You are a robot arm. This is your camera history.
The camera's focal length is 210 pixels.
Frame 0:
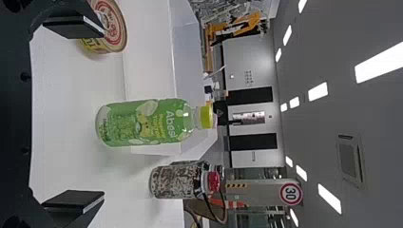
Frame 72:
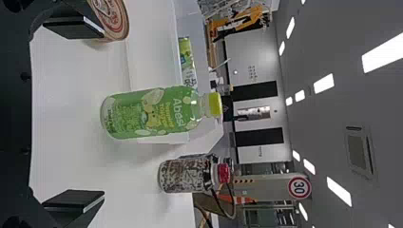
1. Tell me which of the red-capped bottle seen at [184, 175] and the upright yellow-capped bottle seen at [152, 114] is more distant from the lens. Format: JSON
{"result": "red-capped bottle"}
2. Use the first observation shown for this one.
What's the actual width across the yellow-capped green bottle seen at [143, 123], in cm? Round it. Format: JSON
{"result_cm": 6}
